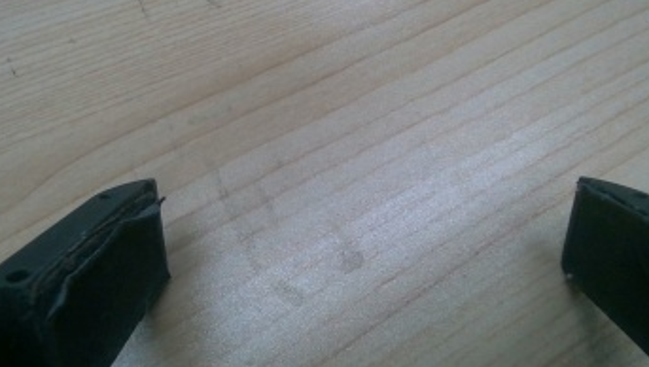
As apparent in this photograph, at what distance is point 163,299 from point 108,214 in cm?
3.2

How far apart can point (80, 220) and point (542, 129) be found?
4.50 inches

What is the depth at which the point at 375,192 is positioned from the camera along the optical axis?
0.350 ft

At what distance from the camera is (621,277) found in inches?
2.81

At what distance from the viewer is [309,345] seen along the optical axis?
0.300ft

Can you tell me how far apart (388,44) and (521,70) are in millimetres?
41

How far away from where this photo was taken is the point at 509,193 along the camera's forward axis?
107mm

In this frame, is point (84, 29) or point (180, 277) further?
point (84, 29)

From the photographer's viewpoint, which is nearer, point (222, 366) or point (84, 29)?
point (222, 366)

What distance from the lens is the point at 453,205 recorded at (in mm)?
105

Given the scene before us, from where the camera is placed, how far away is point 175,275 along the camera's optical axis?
9.8 centimetres

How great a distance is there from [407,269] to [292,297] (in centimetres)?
2.8

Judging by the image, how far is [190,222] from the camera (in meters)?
0.103

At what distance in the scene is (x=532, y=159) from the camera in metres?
0.111

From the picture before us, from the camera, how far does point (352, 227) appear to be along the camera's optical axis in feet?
0.337

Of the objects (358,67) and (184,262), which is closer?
(184,262)

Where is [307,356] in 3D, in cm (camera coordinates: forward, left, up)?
(9.1, 0.4, -3.8)

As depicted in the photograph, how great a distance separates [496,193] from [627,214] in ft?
0.125

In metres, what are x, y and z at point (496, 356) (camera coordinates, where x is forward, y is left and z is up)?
(0.091, -0.038, -0.038)

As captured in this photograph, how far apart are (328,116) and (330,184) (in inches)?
0.83

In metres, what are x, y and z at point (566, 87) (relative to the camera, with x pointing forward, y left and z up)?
(0.121, -0.072, 0.028)
